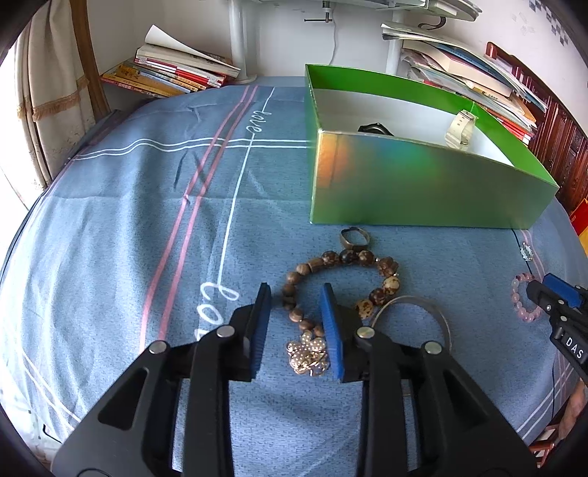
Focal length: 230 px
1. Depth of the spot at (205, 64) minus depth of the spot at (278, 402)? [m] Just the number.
0.230
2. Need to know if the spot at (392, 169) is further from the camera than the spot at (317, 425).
yes
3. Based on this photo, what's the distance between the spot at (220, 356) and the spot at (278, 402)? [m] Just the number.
0.057
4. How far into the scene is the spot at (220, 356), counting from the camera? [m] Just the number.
0.062
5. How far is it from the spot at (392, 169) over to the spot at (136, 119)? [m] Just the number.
0.446
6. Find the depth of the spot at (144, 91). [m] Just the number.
0.333
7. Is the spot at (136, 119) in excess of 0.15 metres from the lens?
yes
